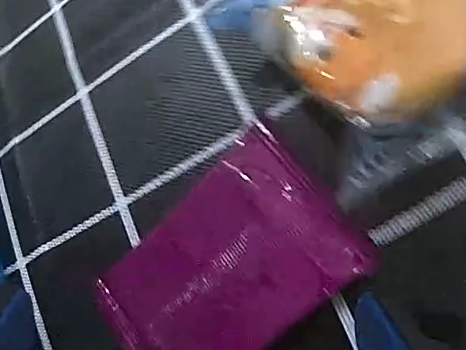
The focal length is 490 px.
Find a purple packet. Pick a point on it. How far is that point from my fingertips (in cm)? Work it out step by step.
Where the fingertips would meet: at (189, 284), depth ≈ 13.1 cm
Purple packet: at (255, 247), depth ≈ 12.7 cm
Ahead = object depth - fingertip depth = 12.7 - 13.1 = -0.4 cm
Right of the fingertips ≈ 1.8 cm
Down from the fingertips ≈ -1.1 cm
Total distance = √(ahead² + right² + down²) = √((-0.4)² + 1.8² + (-1.1)²) = 2.1 cm
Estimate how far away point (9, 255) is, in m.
0.175
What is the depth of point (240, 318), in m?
0.125
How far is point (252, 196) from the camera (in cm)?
13.1
